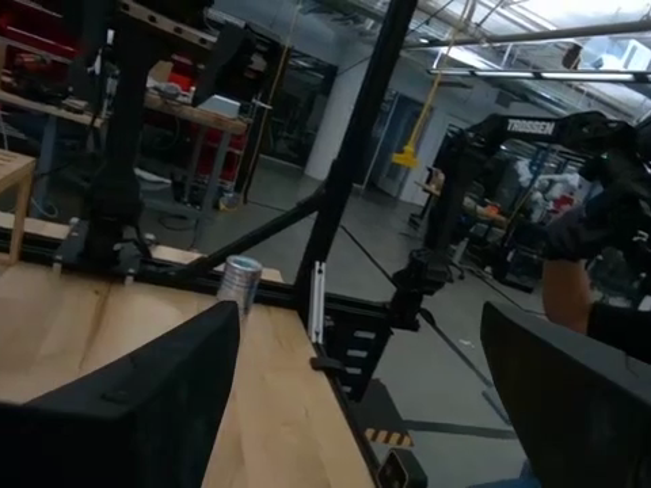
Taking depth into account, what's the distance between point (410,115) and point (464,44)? 98 centimeters
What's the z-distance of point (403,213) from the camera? 558 centimeters
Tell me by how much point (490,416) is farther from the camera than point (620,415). 240 centimeters
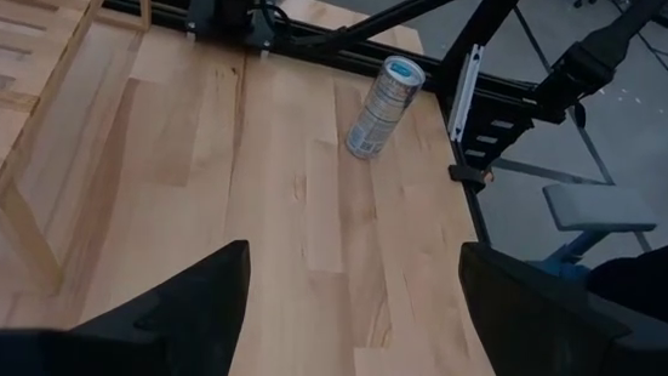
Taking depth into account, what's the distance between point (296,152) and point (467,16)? 288 centimeters
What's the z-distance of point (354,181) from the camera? 52 centimeters
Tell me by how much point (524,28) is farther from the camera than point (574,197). 262 centimeters
